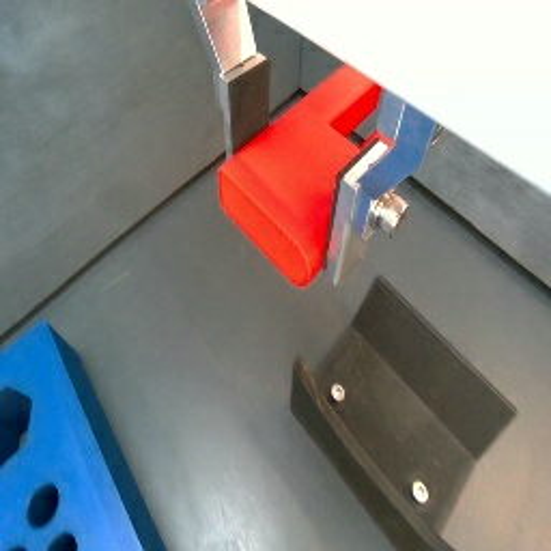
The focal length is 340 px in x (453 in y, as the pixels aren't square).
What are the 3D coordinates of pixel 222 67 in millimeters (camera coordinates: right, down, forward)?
(-19, -64, 136)

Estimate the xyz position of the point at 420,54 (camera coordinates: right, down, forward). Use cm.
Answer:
(3.0, -3.4, 6.7)

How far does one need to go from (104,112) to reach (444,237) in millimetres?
346

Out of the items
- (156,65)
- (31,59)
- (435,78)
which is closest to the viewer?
(435,78)

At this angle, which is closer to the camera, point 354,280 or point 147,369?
point 147,369

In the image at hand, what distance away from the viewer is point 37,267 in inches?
12.01

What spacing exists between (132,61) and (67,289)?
17.8 centimetres

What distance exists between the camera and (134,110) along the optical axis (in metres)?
0.331

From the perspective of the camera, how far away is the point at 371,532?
23.6 centimetres

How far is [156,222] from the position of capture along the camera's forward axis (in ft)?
1.157

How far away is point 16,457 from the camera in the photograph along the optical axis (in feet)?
0.701

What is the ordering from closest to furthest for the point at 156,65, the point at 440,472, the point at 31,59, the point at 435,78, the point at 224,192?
the point at 435,78
the point at 224,192
the point at 440,472
the point at 31,59
the point at 156,65

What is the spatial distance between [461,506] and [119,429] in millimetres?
262

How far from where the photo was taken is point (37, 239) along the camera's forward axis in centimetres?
30.3

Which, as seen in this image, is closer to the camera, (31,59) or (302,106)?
(302,106)

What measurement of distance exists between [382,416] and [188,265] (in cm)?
20.1

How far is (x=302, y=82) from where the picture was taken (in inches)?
16.57

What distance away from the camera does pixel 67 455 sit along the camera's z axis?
21.4 cm

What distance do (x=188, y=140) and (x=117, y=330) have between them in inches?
6.48

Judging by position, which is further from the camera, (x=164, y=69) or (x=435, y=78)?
(x=164, y=69)

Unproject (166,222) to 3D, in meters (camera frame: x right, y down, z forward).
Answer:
(-0.107, -0.043, 0.352)

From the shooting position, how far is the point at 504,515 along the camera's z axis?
23.8 centimetres

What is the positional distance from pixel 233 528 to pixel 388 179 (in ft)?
0.707
